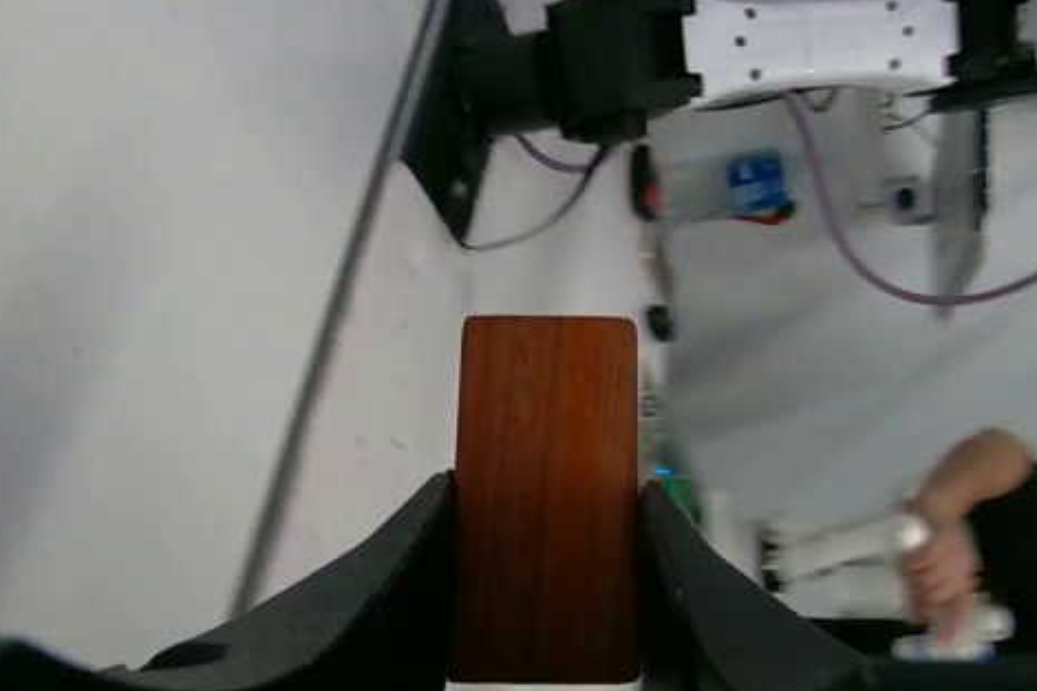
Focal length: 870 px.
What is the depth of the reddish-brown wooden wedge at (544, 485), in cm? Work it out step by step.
Physical span ~ 5.8 cm
Opposite edges: (544, 316), (544, 683)
Span in the image = 683 - 316 = 367 px
Distance from the camera = focal length * physical span / span in the image = 870 * 5.8 / 367 = 13.7 cm
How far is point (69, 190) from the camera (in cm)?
28.4
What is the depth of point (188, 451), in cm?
32.8
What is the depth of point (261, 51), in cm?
38.0
